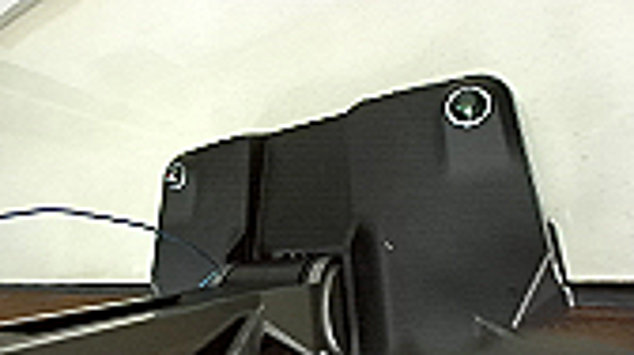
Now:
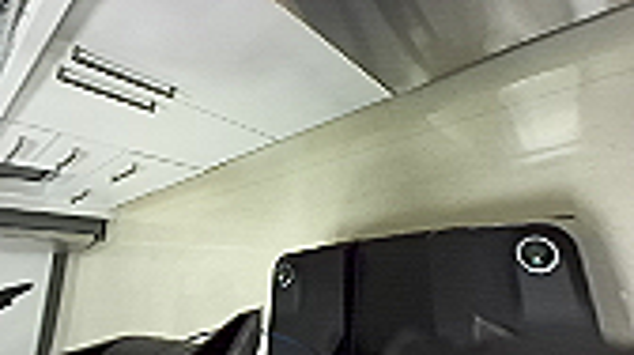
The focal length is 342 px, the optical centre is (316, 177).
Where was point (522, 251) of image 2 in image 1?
[452, 105]
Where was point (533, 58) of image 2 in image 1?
out of view
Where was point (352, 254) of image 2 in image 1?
[261, 146]
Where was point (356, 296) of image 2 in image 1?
[262, 192]
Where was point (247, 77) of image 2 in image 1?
out of view
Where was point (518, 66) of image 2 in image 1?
out of view
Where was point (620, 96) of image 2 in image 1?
out of view
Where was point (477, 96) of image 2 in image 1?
out of view
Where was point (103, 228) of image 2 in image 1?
out of view
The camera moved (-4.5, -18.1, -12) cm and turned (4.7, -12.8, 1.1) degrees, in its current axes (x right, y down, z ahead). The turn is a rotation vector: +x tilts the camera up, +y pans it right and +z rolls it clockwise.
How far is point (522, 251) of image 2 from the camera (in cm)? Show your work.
Same point in image 1: (452, 105)
Lens distortion: small
Corrected for the turn = (452, 105) rotated by (-4.7, 12.8, -1.1) degrees = (546, 123)
Parallax in y = 123 - 251 = -128 px
Pixels from centre = 123 - 177 = -54 px
Depth = (focal length * move down - pixels from centre * move ahead) / parallax = (342 * (-18.1) - (-54) * (-12)) / (-128) = (-6190.2 - 648) / (-128) = -6838.2 / (-128) = 53.4 cm
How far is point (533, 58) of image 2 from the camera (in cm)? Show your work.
Same point in image 1: out of view, so can't triangulate
Depth ~ 83.7 cm
